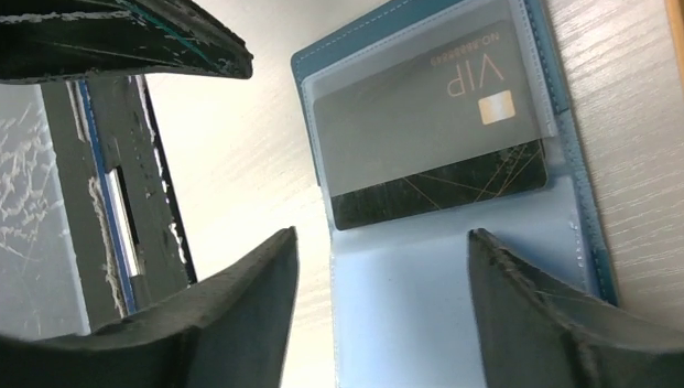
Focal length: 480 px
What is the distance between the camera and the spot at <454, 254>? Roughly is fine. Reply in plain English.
Relative to the camera, the spot at <454, 254> sits at a depth of 0.16m.
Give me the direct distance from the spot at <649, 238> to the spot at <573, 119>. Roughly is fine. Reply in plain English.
The actual distance between the spot at <649, 238> and the spot at <573, 119> is close to 0.04m.
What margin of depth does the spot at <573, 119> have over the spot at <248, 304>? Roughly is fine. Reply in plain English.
Along the optical axis, the spot at <573, 119> is offset behind the spot at <248, 304> by 0.05m.
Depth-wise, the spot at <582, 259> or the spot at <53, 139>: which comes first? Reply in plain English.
Between the spot at <582, 259> and the spot at <53, 139>, the one that comes first in depth is the spot at <582, 259>.
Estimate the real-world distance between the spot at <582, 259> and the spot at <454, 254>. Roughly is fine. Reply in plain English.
The Euclidean distance from the spot at <582, 259> to the spot at <454, 254> measures 0.04m.
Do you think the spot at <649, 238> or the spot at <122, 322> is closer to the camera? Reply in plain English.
Of the spot at <649, 238> and the spot at <122, 322>, nearest the camera position is the spot at <122, 322>.
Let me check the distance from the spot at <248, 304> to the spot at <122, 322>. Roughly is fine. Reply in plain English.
The distance of the spot at <248, 304> from the spot at <122, 322> is about 0.02m.
